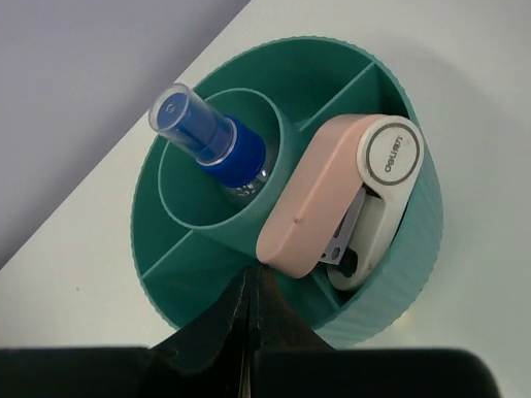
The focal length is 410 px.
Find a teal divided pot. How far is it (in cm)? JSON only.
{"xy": [284, 87], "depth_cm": 21.5}
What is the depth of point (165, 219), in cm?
21.8
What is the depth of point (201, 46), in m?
0.403
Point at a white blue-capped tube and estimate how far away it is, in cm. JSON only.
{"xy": [224, 146], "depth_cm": 13.8}
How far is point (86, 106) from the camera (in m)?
0.396
